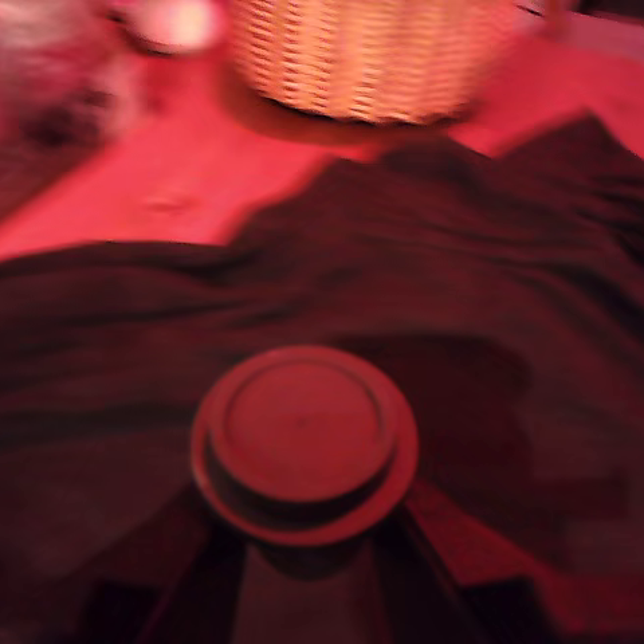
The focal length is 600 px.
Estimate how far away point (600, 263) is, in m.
0.308
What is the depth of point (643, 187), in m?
0.359
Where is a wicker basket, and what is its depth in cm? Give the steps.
Location: (376, 61)
Opposite edges: (236, 61), (494, 61)
Span in pixels = 494 − 236 = 258 px
Physical span ≈ 20.0 cm
Distance from the camera = focal length × physical span / span in pixels = 600 × 20.0 / 258 = 46.5 cm
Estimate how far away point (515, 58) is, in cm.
57.3
